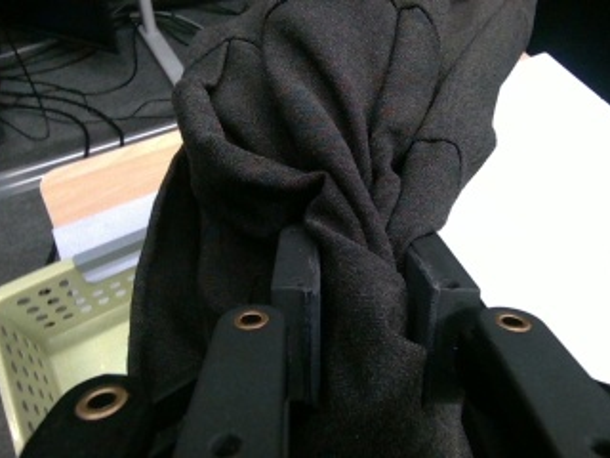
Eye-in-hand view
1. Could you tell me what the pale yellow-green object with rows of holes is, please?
A plastic basket
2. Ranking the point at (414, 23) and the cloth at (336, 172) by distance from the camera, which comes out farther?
point at (414, 23)
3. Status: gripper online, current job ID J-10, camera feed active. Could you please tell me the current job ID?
J-10
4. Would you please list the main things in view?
Dark fabric, black gripper, pale yellow-green basket, white surface, cables
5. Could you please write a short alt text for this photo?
A robot gripper holds a bunched-up piece of dark fabric above a table and a pale basket.
